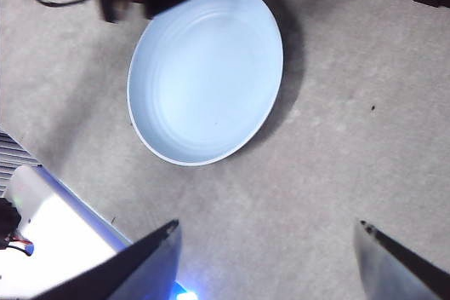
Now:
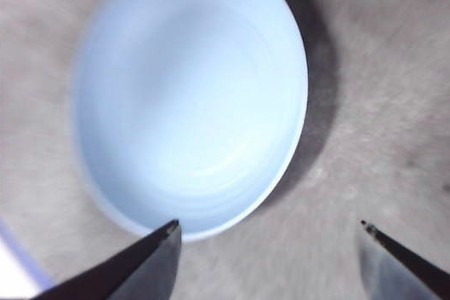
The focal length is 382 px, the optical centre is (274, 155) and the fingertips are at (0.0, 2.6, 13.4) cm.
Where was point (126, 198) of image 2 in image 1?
[171, 150]
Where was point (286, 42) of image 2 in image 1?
[269, 32]
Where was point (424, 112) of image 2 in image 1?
[356, 64]
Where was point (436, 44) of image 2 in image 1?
[362, 23]
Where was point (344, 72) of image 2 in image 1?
[307, 48]
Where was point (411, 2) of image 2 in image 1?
[343, 1]
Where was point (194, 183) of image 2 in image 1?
[213, 134]
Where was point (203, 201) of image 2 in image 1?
[220, 143]
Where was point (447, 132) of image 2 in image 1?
[370, 74]
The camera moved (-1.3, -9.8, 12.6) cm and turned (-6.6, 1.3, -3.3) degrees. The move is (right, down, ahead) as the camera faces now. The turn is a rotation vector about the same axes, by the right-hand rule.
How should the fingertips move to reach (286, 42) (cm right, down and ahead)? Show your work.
Match in image 1: (269, 32)
Lens distortion: small
Without the rotation = (269, 32) rotated by (6.6, -1.3, 3.3) degrees = (269, -19)
Shift in y = -19 - 42 = -61 px
Pixels from centre = -19 - 155 = -174 px
Depth = (focal length × move down - pixels from centre × move ahead) / shift = (382 × (-9.8) - (-174) × 12.6) / (-61) = (-3743.6 - (-2192.4)) / (-61) = -1551.2 / (-61) = 25.4 cm
Right of the camera = (x - centre x) × depth / focal length = (286 - 274) × 25.4 / 382 = 0.8 cm
Down from the camera = (y - centre y) × depth / focal length = (42 - 155) × 25.4 / 382 = -7.5 cm
From the fingertips = (right, down, depth) - fingertips = (0.8, -7.5, 25.4) - (0.0, 2.6, 13.4) = (0.8, -10.1, 12.0) cm
Would closing now pinch that exact spot? no
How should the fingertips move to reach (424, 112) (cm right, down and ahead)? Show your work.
Match in image 1: (356, 64)
Lens distortion: small
Without the rotation = (356, 64) rotated by (6.6, -1.3, 3.3) degrees = (356, 21)
Shift in y = 21 - 112 = -91 px
Pixels from centre = 21 - 155 = -134 px
Depth = (focal length × move down - pixels from centre × move ahead) / shift = (382 × (-9.8) - (-134) × 12.6) / (-91) = (-3743.6 - (-1688.4)) / (-91) = -2055.2 / (-91) = 22.6 cm
Right of the camera = (x - centre x) × depth / focal length = (424 - 274) × 22.6 / 382 = 8.9 cm
Down from the camera = (y - centre y) × depth / focal length = (112 - 155) × 22.6 / 382 = -2.5 cm
From the fingertips = (right, down, depth) - fingertips = (8.9, -2.5, 22.6) - (0.0, 2.6, 13.4) = (8.9, -5.1, 9.2) cm
Would closing now pinch that exact spot? no
